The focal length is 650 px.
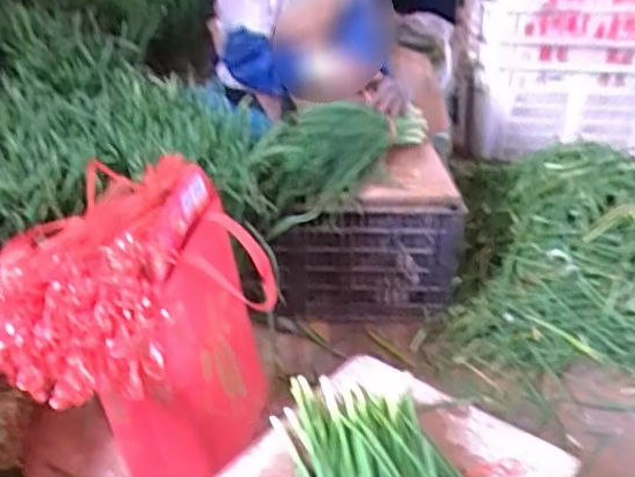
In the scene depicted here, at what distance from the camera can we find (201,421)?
34.39 inches

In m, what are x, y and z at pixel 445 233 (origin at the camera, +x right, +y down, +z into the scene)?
(0.248, -0.010, 1.246)

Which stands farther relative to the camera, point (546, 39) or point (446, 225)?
point (546, 39)

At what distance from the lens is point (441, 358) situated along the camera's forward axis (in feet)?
4.022

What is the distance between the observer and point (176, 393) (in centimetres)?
84.2

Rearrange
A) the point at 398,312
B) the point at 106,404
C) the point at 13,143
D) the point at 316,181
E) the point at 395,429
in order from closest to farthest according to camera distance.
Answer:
the point at 395,429
the point at 106,404
the point at 13,143
the point at 316,181
the point at 398,312

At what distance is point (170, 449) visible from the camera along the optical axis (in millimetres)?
893

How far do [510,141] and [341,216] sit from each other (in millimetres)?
889

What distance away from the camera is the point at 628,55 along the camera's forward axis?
67.78 inches

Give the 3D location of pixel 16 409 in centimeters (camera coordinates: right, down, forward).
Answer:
(-43.8, 24.9, 95.4)

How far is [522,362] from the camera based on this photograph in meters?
1.207

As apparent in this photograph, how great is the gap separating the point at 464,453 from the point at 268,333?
601 millimetres

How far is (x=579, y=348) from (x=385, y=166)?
0.526 meters

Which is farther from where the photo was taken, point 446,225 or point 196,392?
point 446,225

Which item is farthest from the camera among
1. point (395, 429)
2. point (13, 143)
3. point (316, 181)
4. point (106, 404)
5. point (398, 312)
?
point (398, 312)

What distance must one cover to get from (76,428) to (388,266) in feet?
2.061

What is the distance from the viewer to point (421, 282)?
4.270 feet

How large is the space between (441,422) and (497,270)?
2.140 ft

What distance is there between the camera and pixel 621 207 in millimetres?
1263

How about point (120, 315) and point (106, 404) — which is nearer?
point (120, 315)

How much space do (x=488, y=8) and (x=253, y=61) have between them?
63.8cm

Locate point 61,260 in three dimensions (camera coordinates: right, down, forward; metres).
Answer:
(-0.276, 0.024, 0.708)

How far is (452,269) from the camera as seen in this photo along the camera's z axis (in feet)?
4.251
